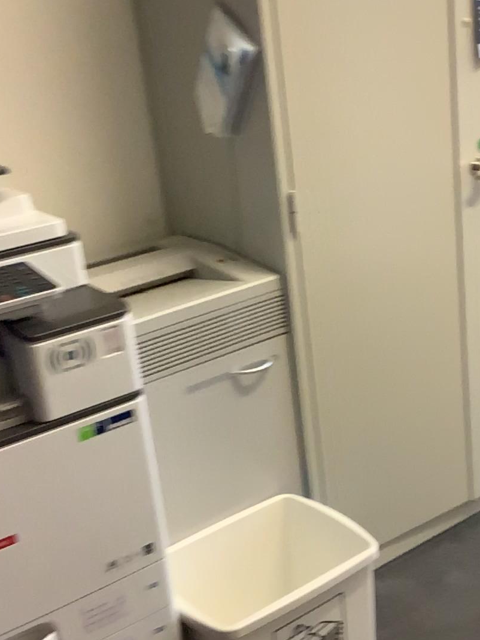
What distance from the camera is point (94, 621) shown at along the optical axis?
170 centimetres

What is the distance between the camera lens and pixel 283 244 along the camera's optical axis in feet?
6.67

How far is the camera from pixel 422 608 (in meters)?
2.22

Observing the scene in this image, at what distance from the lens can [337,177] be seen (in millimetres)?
2057

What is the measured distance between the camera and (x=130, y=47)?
224 cm

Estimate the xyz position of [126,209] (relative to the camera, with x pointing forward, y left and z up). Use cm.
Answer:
(233, 28, 27)

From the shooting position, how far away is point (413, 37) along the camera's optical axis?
207 cm

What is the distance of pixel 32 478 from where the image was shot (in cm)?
157

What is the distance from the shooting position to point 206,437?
2.03 m

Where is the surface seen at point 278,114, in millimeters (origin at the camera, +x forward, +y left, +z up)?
(1952, -80, 423)

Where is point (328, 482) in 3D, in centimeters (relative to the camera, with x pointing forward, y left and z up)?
(225, -21, -38)

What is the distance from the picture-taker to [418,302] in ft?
7.46

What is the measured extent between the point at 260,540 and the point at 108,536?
1.77 ft

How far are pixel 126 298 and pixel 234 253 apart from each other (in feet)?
1.16
